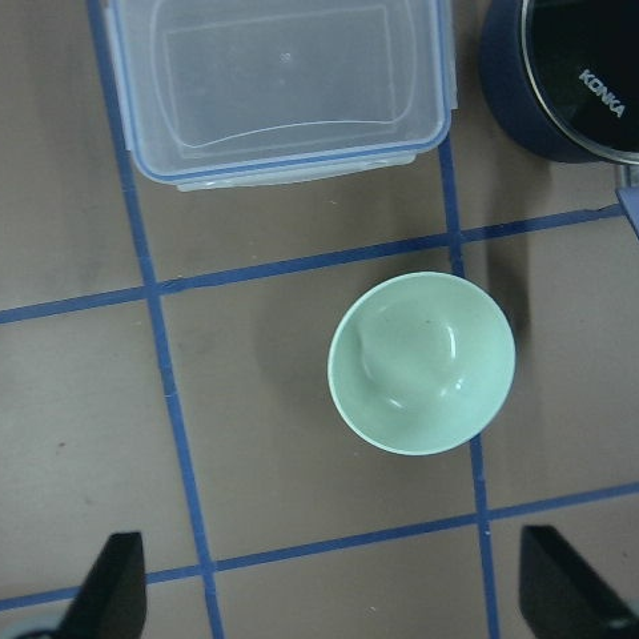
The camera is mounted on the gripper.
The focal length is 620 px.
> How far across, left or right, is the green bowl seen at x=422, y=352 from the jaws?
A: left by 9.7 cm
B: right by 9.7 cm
B
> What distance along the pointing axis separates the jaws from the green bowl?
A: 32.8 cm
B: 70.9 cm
A
